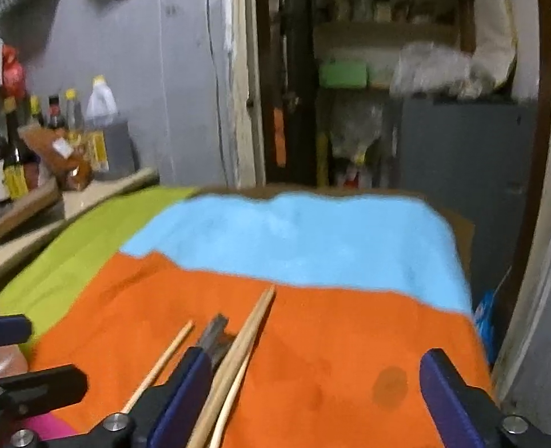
Q1. Is the point at (522,137) or is the point at (64,408) the farther one from the camera?
A1. the point at (522,137)

Q2. Along the viewing direction, how far away is the point at (301,344) (cm)?
A2. about 23.4cm

Q3. So how far away from us is the point at (399,181) in this picture (cm)?
A3. about 106.3cm

Q4. What is the depth value of the point at (480,5) (cm)?
A4. about 119.4cm

